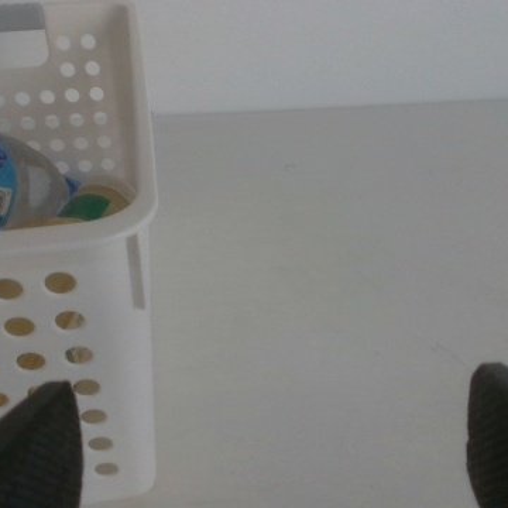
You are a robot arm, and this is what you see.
### If we only count the gripper's forward direction, how far is the dustbin at <76, 325> from the fingertips? Report lengths in inches.
Roughly 3.1 inches

### does the gripper's pointing line pass within 1 inch of the dustbin at <76, 325>
Return a boolean.
False

